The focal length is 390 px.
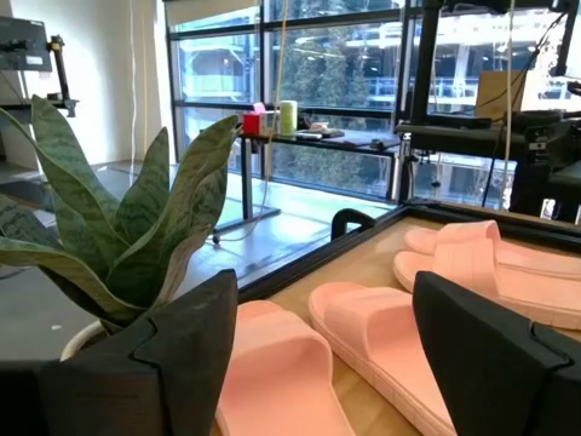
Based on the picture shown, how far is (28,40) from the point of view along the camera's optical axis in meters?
2.602

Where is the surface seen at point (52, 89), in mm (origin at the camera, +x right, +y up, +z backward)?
(-1825, 988, -2991)

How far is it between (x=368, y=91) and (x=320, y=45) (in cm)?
72.3

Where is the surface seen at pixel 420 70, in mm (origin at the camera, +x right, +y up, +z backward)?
(397, 449, -1192)

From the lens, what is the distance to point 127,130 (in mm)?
5245

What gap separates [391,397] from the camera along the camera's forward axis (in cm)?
32.1

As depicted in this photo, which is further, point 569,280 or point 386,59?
point 386,59

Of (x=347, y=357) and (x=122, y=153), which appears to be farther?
(x=122, y=153)

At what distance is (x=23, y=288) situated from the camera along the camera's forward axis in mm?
2430

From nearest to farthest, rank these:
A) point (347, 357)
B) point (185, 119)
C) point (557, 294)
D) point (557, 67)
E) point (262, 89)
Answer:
point (347, 357) → point (557, 294) → point (557, 67) → point (262, 89) → point (185, 119)

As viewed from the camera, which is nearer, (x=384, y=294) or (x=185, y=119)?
(x=384, y=294)

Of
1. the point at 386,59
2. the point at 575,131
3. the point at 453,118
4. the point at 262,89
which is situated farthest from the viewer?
the point at 262,89

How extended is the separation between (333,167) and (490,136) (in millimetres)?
3137

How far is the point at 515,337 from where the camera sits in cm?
6.7

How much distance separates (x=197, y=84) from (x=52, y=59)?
2.513 metres

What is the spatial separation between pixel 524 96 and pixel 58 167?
141.2cm

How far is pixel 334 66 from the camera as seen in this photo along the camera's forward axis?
13.121ft

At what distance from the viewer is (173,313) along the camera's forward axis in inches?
3.03

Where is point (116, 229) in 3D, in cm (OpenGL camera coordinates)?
(-10.8, -0.7, -24.3)

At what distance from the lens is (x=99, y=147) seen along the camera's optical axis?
497.1 centimetres

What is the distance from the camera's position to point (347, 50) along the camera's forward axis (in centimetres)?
387.4

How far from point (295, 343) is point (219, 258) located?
259.3cm

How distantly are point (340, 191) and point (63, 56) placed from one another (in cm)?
271.9
